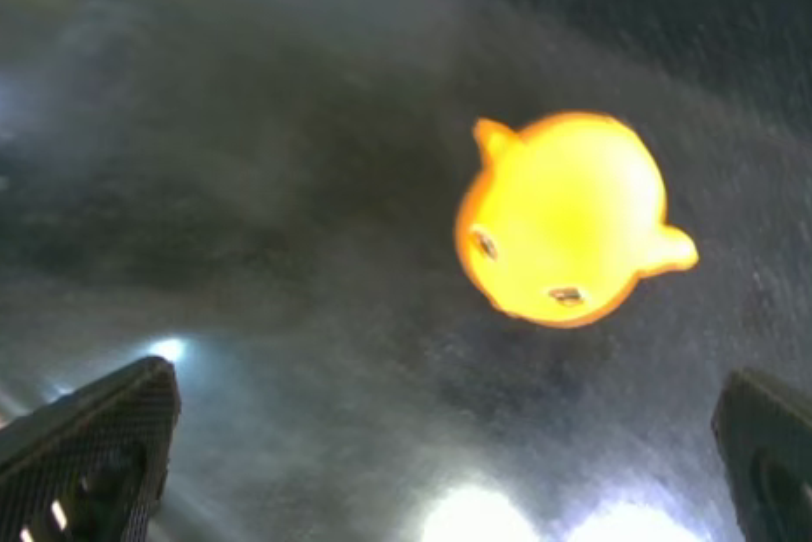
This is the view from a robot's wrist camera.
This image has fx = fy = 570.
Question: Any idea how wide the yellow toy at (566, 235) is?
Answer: 2.4 in

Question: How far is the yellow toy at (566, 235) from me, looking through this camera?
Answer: 5.9 in

